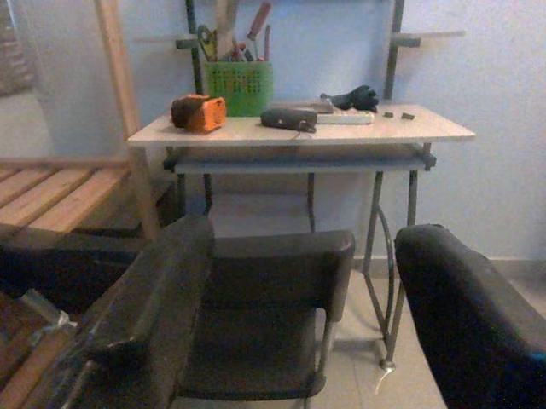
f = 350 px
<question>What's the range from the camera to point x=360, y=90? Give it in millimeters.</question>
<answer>The camera is 860 millimeters from point x=360, y=90.</answer>
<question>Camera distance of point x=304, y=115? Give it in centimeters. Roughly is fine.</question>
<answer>Maybe 78 centimeters.</answer>
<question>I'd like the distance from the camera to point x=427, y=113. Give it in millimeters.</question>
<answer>The camera is 894 millimeters from point x=427, y=113.</answer>
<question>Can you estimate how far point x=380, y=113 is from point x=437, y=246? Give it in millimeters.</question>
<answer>Estimated: 883 millimeters.</answer>
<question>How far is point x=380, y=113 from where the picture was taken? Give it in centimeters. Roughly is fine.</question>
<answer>I'd estimate 90 centimeters.</answer>
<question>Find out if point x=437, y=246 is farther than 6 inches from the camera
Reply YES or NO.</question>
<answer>NO</answer>
